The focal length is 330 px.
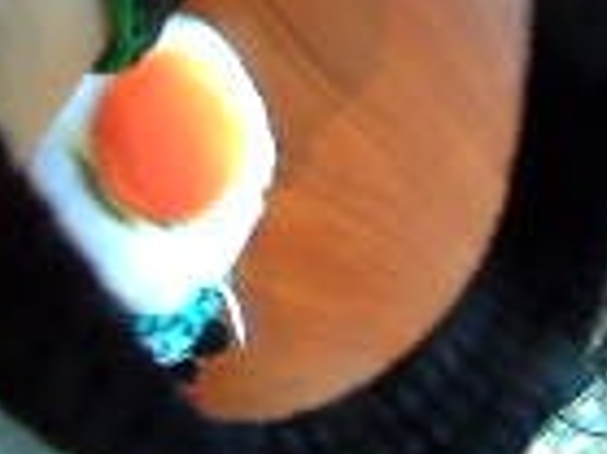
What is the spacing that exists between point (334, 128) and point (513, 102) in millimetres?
120

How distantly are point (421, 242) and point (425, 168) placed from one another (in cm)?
6.0

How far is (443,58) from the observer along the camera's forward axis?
0.510 ft

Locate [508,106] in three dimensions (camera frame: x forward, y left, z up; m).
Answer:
(0.175, -0.130, 0.076)

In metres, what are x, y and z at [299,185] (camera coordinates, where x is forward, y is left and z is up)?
(0.189, 0.003, 0.023)

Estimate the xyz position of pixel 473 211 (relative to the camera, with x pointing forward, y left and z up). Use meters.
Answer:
(0.220, -0.123, 0.009)

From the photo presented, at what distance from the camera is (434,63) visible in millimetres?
156

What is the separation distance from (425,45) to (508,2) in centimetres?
6.2

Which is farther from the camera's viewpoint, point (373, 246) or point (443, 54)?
point (373, 246)

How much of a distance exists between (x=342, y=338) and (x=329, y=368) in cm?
4.5

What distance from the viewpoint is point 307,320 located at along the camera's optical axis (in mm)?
254

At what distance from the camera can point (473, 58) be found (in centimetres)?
15.6

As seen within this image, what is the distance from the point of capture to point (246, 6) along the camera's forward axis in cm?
13.4

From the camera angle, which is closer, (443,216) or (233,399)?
(443,216)

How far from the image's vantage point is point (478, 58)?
15.6 centimetres

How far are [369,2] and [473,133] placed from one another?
105 millimetres

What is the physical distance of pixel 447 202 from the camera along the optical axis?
0.211 metres

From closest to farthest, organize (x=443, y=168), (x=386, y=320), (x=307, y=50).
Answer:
1. (x=307, y=50)
2. (x=443, y=168)
3. (x=386, y=320)

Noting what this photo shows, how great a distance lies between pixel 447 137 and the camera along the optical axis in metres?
0.183

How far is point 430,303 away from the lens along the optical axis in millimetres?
270

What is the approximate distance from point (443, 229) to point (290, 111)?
13.8 cm

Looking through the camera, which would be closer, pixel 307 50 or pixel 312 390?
pixel 307 50

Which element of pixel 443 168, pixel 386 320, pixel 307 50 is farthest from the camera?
pixel 386 320
